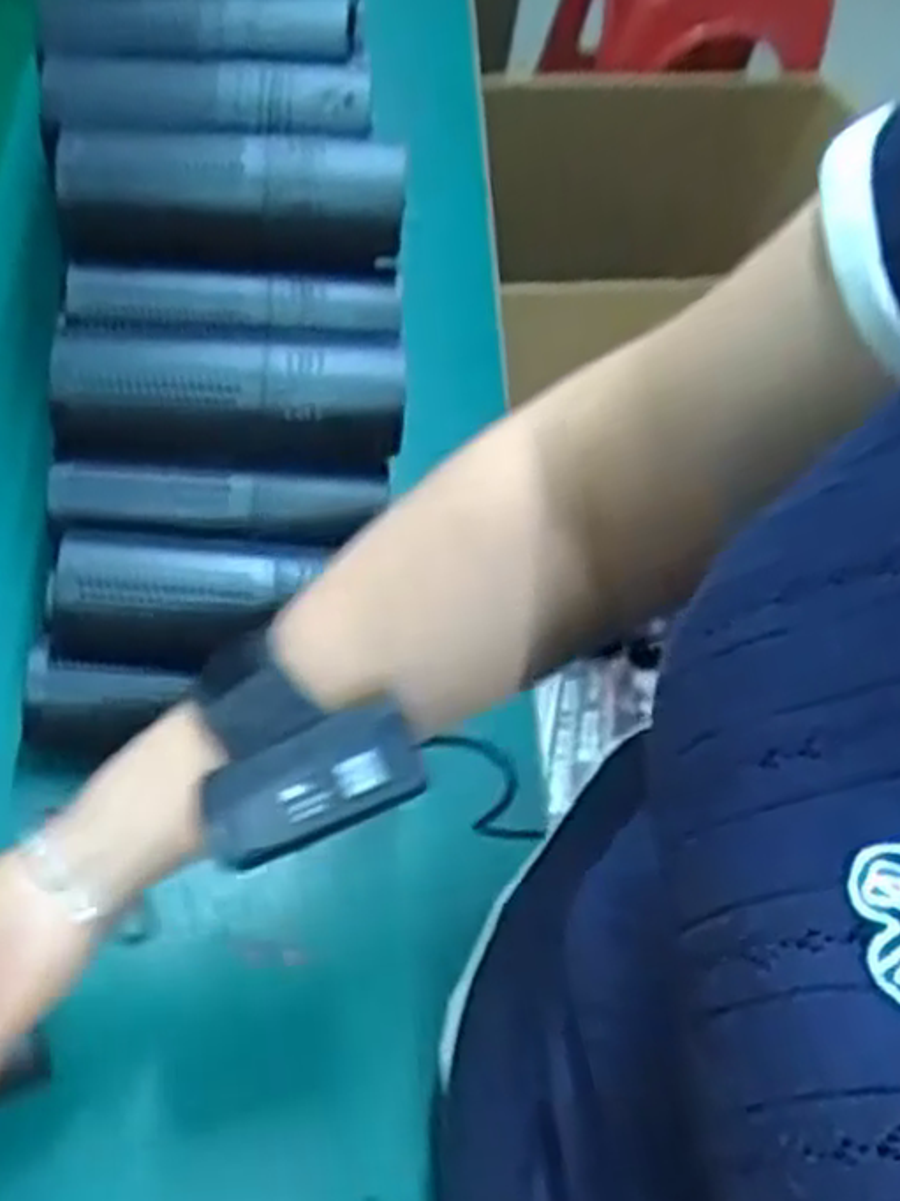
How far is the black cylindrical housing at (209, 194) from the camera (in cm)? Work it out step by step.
Edges: (56, 190), (403, 207)
Real size ≈ 17.0 cm
Size in the image = √((403 - 56)² + (207 - 190)²) = 347 px
Focal length ≈ 1230 px
Depth = focal length × real size / size in the image = 1230 × 17.0 / 347 = 60.3 cm
